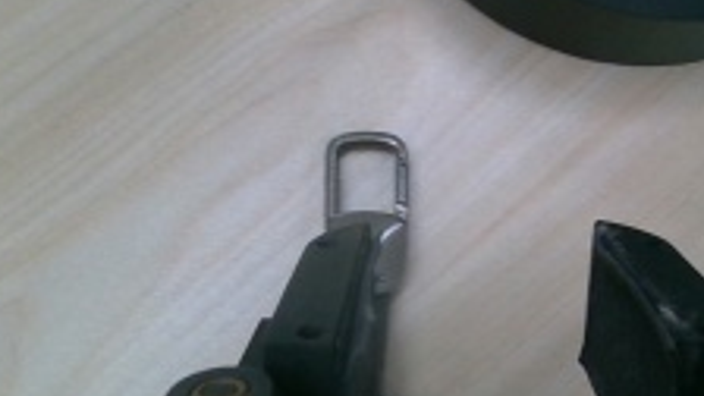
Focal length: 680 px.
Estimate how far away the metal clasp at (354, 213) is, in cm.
17.4
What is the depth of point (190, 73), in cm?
18.2
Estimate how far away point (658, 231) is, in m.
0.181
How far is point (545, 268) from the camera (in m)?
0.179
